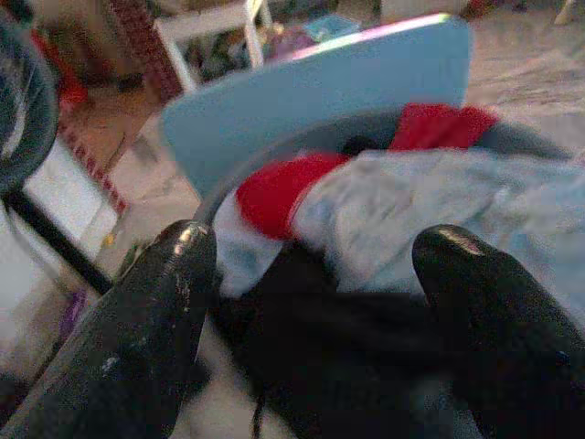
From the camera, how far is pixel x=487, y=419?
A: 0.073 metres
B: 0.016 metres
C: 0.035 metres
A: 0.073 metres
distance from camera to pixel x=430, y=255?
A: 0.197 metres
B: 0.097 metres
B: 0.097 metres
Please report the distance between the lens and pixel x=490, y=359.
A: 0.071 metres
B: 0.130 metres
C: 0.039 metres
A: 0.071 metres
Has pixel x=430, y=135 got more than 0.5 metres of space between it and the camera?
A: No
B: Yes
A: No
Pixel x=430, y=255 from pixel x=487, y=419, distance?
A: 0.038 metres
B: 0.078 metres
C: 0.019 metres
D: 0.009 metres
A: 0.038 metres
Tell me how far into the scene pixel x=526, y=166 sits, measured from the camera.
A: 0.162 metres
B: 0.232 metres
B: 0.232 metres
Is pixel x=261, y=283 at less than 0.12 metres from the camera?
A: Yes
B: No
B: No
